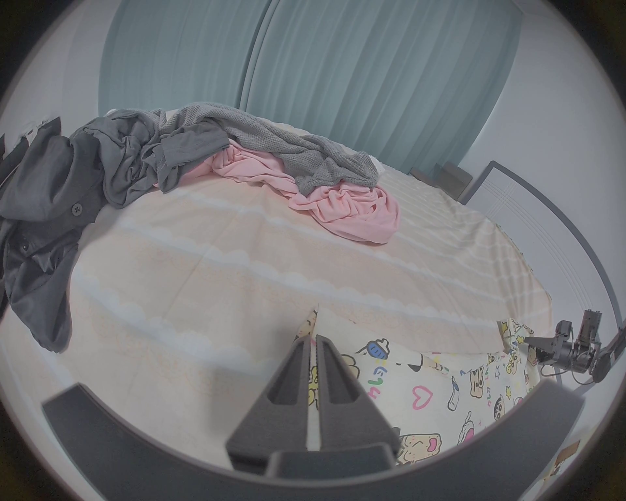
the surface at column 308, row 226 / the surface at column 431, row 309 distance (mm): 192
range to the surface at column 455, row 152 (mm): 1031
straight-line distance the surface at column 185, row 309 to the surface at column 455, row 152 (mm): 1834
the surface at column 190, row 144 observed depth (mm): 165
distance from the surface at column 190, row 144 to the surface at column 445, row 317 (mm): 403
